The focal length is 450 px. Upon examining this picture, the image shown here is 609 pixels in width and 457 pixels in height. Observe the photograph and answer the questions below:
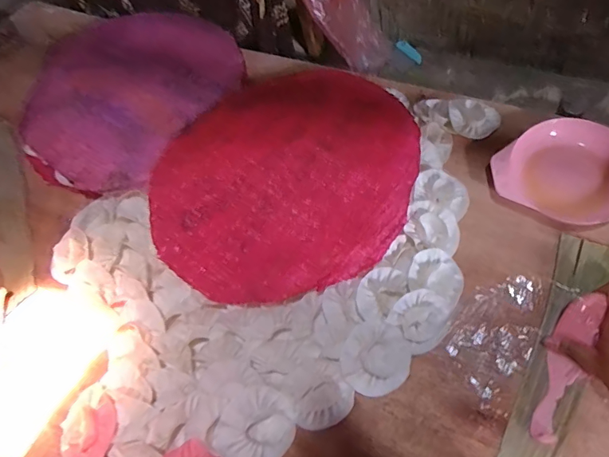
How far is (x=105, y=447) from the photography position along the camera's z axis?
1.586ft

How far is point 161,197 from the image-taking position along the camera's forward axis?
584mm

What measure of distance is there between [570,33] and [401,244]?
0.45 metres

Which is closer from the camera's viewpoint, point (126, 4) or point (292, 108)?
point (292, 108)

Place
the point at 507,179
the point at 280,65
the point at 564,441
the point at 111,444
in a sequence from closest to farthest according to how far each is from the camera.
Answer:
the point at 564,441 < the point at 111,444 < the point at 507,179 < the point at 280,65

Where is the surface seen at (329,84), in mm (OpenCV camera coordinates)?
(37, -201, 617)

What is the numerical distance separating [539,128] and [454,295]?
0.780 feet

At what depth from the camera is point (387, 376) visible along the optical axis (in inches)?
18.36

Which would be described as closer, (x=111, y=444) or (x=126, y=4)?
(x=111, y=444)

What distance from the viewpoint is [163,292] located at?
0.53 meters

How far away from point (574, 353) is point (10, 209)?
2.322 ft

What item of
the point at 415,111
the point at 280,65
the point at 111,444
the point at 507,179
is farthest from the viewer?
the point at 280,65

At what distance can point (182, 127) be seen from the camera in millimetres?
632

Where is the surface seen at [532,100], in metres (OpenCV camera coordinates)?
(0.373, -0.210, 0.686)

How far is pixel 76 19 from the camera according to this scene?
2.747 ft

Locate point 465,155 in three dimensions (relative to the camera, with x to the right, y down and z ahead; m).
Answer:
(0.212, -0.096, 0.565)

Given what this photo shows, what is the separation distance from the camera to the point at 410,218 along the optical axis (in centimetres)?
51.7

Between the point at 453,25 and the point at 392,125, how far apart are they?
294 millimetres

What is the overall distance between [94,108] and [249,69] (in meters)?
0.23

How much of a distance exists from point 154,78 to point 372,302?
0.45 metres

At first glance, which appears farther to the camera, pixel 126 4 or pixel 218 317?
pixel 126 4

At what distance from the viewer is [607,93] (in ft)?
2.16

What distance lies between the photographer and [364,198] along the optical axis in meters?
0.52
